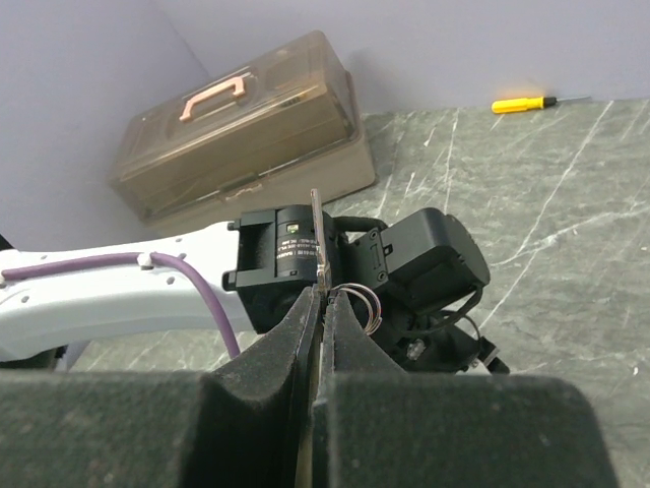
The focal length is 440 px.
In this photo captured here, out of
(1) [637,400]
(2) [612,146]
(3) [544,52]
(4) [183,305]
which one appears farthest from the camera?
(3) [544,52]

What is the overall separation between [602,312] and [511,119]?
0.370m

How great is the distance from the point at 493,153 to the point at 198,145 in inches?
18.28

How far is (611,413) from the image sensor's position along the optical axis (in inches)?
16.68

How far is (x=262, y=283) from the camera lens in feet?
0.881

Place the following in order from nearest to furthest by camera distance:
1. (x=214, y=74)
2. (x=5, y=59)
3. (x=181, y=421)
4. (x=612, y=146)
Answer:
(x=181, y=421)
(x=612, y=146)
(x=5, y=59)
(x=214, y=74)

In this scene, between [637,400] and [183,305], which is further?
[637,400]

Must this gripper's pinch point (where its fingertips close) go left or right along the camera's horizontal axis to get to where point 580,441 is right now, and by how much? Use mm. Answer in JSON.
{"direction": "right", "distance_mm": 18}

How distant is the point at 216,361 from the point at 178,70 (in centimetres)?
64.5

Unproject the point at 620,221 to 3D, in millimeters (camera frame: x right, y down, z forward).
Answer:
(371, -29, 536)

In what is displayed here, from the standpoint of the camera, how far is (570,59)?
2.093 feet

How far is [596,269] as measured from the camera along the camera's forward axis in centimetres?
51.3

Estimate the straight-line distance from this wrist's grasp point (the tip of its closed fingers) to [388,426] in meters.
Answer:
0.119

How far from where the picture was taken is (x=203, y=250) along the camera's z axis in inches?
11.55

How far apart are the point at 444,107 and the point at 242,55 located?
44.1 cm

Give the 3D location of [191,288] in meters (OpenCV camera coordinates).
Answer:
(-0.083, 0.027, 0.278)

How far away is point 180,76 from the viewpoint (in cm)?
97.5

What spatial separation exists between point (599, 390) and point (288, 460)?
0.490 m

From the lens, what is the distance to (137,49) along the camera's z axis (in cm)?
88.9

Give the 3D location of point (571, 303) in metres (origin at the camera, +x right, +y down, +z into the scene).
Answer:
(0.289, 0.070, 0.503)

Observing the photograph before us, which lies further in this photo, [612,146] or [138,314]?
[612,146]

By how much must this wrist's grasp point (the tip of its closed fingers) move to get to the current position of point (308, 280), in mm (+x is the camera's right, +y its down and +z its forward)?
(-10, 4, 118)

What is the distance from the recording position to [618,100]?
649mm

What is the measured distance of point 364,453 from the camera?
0.030 m

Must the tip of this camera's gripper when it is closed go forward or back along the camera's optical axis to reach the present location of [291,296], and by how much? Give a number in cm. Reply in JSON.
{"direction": "forward", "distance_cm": 12.6}

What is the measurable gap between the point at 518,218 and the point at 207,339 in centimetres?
50.9

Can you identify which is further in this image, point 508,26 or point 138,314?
point 508,26
